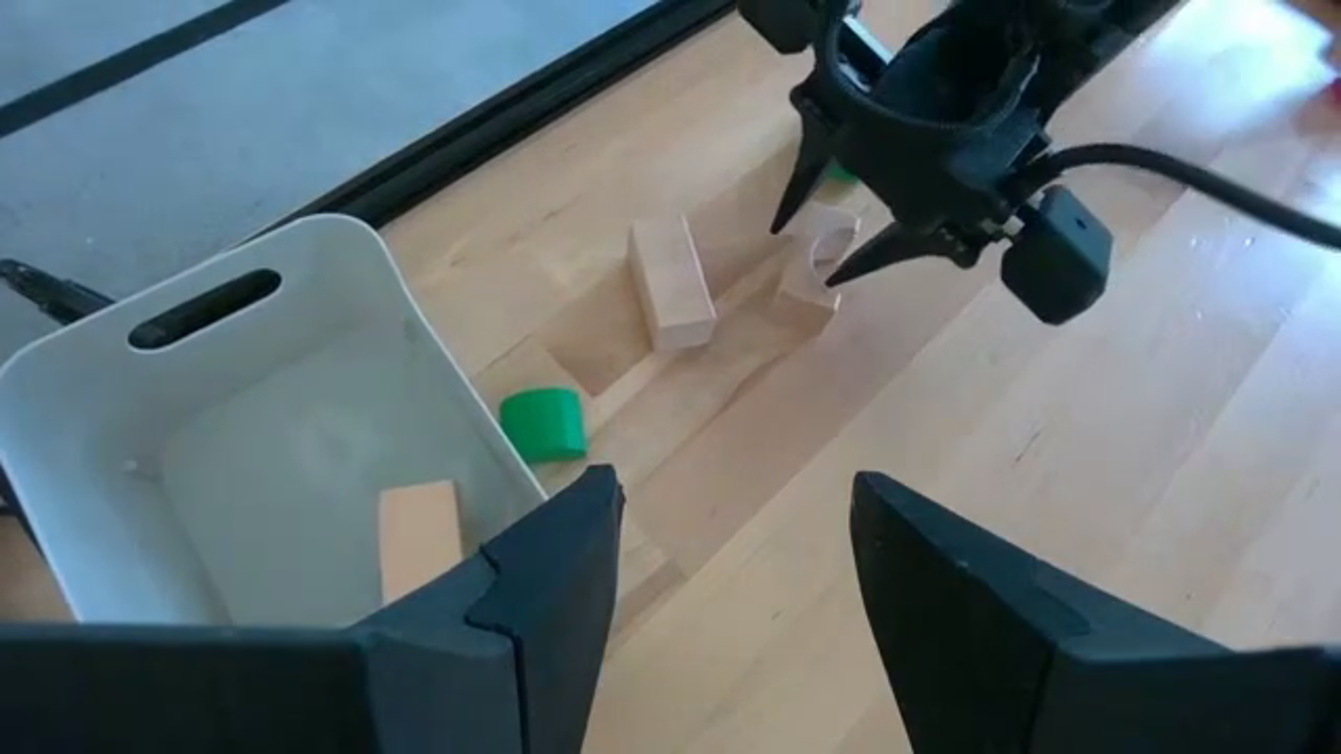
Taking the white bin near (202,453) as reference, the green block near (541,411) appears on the right side in the photo.
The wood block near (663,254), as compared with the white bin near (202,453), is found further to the right in the image.
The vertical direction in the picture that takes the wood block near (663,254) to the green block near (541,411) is down.
